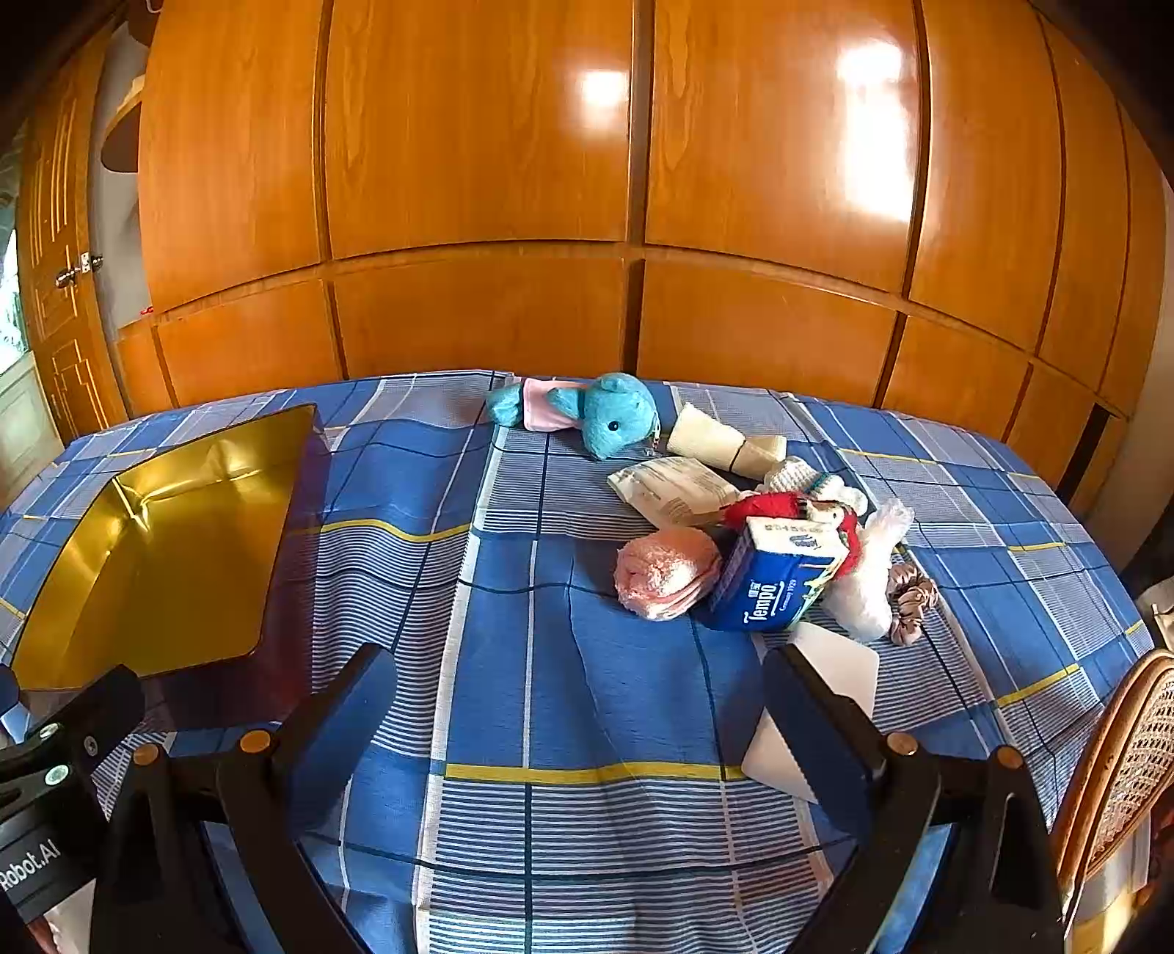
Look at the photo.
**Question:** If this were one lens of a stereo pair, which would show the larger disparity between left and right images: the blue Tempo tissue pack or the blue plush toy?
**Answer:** The blue Tempo tissue pack

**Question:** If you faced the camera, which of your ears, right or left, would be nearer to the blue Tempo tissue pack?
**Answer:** Left

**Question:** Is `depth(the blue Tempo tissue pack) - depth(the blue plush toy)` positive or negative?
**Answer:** Negative

